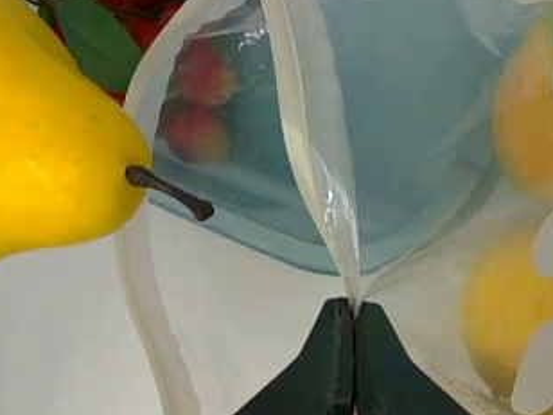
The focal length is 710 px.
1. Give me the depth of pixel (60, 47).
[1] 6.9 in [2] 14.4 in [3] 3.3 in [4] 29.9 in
[1]
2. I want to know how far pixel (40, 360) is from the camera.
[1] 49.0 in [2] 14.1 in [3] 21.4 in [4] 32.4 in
[3]
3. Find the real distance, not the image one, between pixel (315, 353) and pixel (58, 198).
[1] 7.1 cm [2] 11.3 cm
[1]
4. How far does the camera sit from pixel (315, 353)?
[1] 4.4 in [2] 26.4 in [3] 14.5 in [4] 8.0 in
[1]
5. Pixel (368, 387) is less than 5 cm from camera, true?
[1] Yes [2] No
[2]
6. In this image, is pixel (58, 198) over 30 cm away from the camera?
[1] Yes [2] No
[2]
